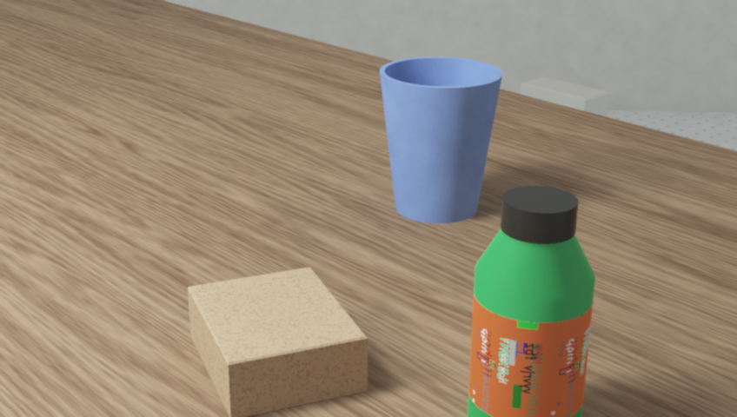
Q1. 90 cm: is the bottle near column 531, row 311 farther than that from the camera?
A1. No

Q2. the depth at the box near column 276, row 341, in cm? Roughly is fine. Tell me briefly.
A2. Along the camera's viewing axis, the box near column 276, row 341 is 45 cm out.

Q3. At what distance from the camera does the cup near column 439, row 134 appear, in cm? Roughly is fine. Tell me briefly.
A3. The cup near column 439, row 134 is at a depth of 62 cm.

